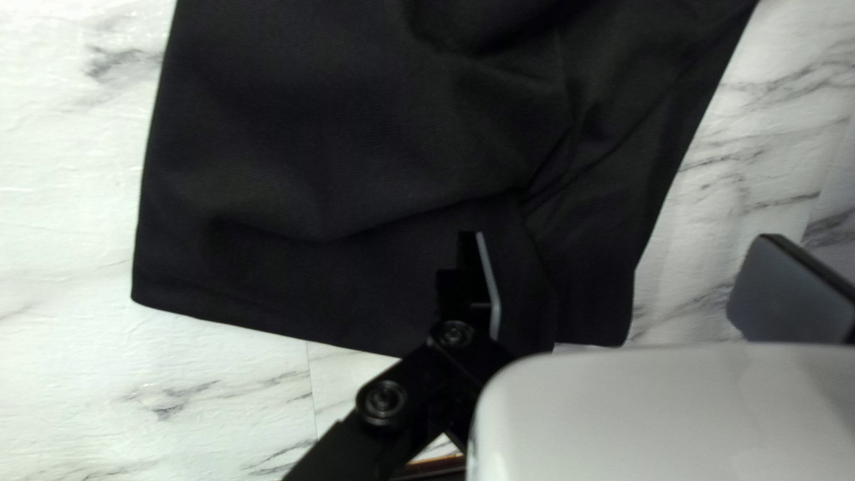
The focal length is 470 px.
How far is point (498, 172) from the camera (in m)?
0.20
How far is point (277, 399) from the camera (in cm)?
26.6
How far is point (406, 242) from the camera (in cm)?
22.1
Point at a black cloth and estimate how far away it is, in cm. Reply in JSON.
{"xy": [375, 126], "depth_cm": 19.2}
